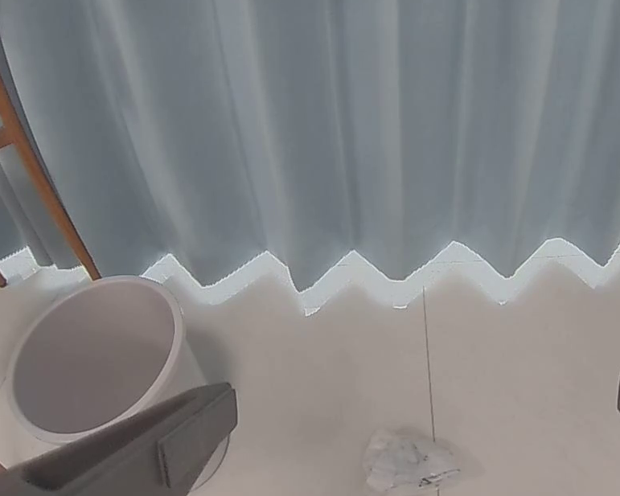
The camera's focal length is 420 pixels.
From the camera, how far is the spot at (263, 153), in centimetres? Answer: approx. 60.8 centimetres
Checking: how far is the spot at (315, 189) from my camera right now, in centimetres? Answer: approx. 69.4 centimetres
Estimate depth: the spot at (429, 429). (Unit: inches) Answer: approx. 22.0 inches
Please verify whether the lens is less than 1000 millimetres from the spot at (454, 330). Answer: yes
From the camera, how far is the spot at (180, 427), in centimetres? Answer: approx. 8.8 centimetres
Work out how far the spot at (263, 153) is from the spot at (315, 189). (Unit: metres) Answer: approx. 0.122 metres
